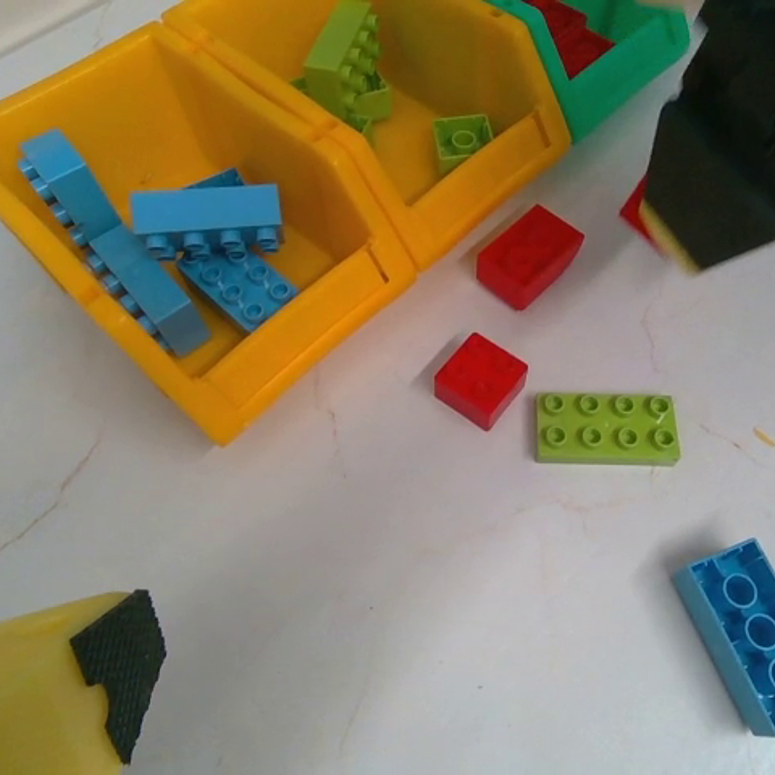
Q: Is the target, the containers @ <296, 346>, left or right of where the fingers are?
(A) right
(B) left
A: (B)
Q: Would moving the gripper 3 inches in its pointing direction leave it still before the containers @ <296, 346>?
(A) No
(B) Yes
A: (B)
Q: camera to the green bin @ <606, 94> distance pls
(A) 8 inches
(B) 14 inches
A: (B)
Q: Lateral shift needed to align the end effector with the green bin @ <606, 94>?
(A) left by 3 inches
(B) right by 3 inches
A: (B)
